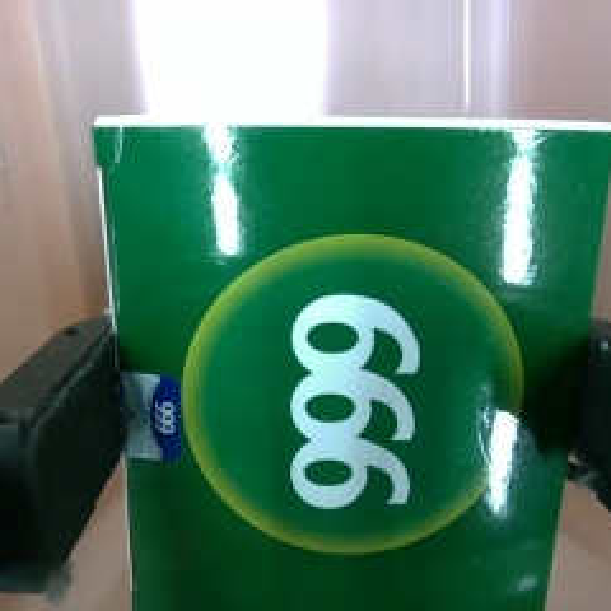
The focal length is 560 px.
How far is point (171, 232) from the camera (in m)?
0.080
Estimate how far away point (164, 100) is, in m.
0.174
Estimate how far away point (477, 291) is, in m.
0.081
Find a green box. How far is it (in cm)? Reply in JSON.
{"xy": [355, 255], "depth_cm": 7.9}
